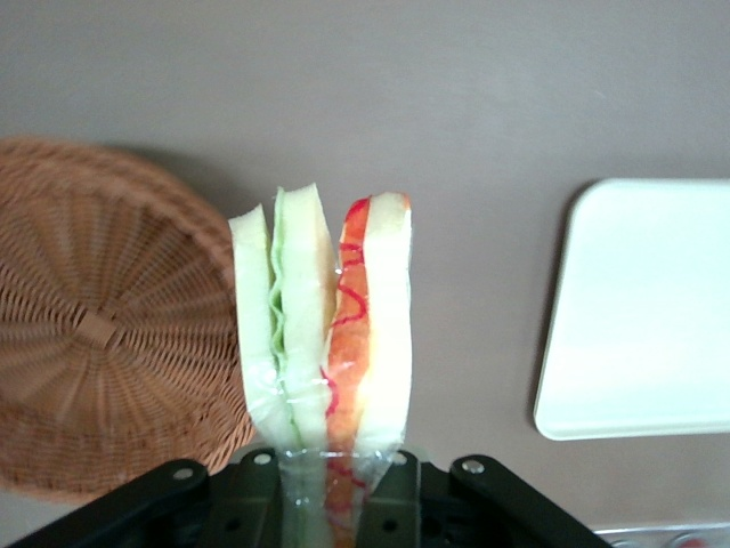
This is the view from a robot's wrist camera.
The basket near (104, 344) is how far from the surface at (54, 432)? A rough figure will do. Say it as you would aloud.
Ten centimetres.

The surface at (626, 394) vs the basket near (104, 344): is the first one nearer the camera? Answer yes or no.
No.

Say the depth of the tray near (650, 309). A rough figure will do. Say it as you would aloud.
Forty-two centimetres.

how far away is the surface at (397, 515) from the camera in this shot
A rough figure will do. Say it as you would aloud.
Nine centimetres.

